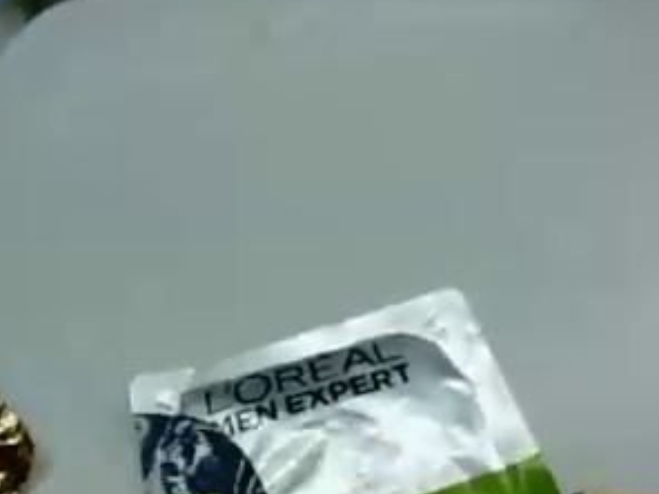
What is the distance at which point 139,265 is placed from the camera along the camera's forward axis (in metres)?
0.19

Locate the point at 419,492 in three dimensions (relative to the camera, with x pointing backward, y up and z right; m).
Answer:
(-0.113, -0.066, 0.023)

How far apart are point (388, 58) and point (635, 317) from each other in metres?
0.22

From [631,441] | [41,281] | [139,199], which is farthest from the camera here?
[139,199]

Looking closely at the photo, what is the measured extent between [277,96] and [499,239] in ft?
0.53

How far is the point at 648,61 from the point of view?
0.927 feet

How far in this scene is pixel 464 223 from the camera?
0.603 ft

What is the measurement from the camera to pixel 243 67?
12.15 inches

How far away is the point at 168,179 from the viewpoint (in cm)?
23.1

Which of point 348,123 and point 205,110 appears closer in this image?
point 348,123

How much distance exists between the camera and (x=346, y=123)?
241mm

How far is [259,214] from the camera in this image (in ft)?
0.66

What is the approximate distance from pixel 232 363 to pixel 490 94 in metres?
0.20

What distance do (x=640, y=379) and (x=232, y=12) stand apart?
17.15 inches

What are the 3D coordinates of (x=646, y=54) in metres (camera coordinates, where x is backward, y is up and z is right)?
(-0.291, 0.163, 0.243)

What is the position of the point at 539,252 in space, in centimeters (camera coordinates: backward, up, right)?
(-16.9, -0.1, 8.1)

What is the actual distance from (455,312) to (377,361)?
0.03 m

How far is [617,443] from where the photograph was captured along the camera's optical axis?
0.12 meters

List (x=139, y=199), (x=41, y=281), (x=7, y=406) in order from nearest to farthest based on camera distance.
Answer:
(x=7, y=406) < (x=41, y=281) < (x=139, y=199)

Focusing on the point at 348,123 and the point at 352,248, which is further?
the point at 348,123

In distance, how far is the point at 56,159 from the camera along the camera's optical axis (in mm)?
272

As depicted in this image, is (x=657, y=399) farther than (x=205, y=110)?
No

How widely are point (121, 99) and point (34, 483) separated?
0.27 metres
